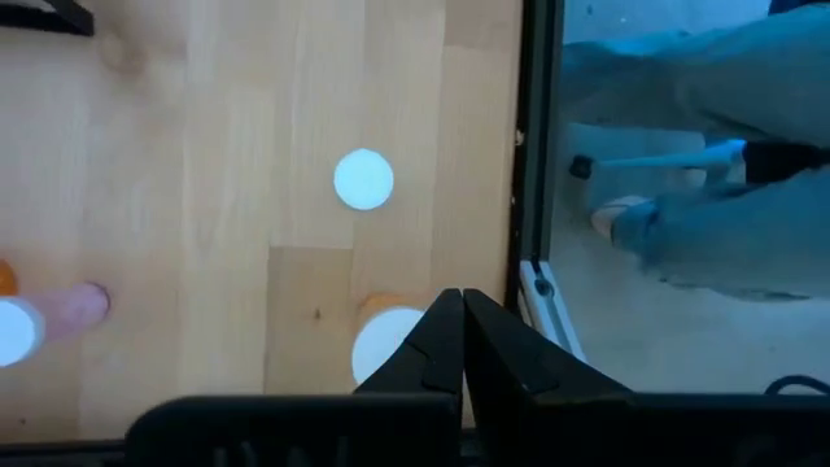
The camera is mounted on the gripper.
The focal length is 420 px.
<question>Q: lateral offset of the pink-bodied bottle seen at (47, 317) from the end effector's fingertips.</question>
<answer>It comes to 167 millimetres left.</answer>
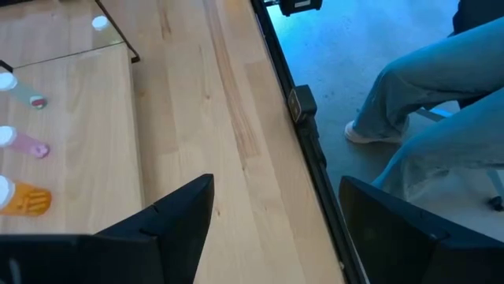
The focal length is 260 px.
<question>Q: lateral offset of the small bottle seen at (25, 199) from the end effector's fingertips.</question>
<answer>It comes to 294 millimetres left.</answer>
